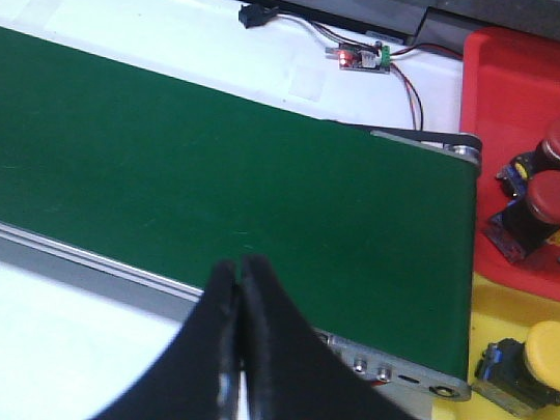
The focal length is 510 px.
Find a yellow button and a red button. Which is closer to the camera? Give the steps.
Yellow button: at (548, 339), depth ≈ 28.1 cm
Red button: at (548, 194), depth ≈ 33.1 cm
Compare the depths: 28.1 < 33.1
Answer: yellow button
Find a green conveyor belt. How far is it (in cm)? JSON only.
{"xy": [166, 175], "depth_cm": 33.3}
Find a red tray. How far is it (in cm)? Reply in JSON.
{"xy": [515, 90], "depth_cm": 48.4}
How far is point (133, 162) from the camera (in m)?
0.337
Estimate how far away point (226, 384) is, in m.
0.068
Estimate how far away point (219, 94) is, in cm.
37.4
